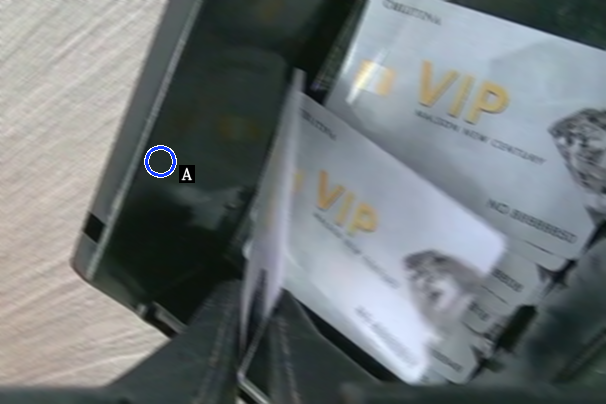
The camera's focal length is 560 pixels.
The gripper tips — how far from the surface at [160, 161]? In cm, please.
Estimated at 4.3 cm.
